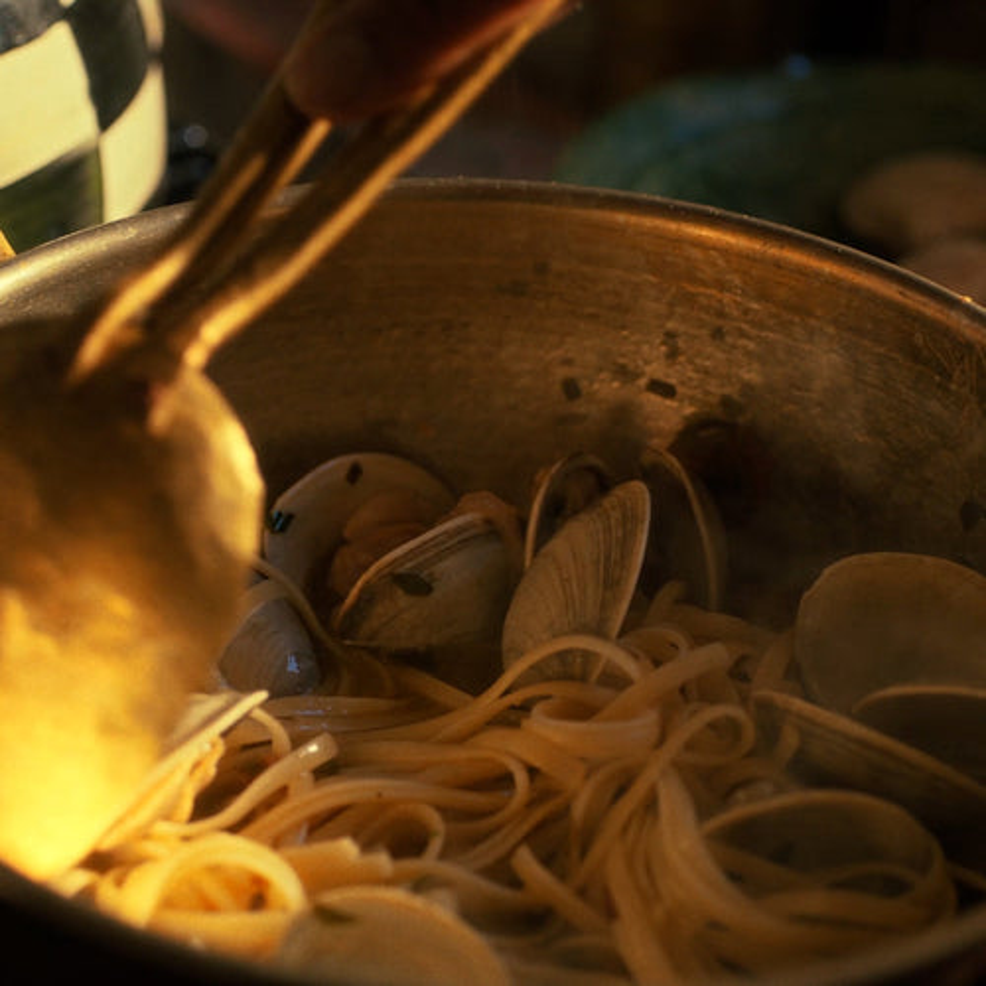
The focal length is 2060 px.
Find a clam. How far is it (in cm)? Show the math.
Location: (833, 858)
Edges: (703, 831), (951, 884)
Size in pixels = sqrt((951 - 703)^2 + (884 - 831)^2) = 254 px
Real size: about 4.8 cm
Depth = focal length * real size / size in pixels = 2060 * 4.8 / 254 = 38.9 cm
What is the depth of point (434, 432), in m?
0.474
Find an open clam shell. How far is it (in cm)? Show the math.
Location: (580, 580)
Edges: (509, 665), (643, 486)
Size in pixels = sqrt((643 - 509)^2 + (665 - 486)^2) = 224 px
Real size: about 4.7 cm
Depth = focal length * real size / size in pixels = 2060 * 4.7 / 224 = 43.2 cm
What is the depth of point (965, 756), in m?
0.404
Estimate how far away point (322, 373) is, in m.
0.462
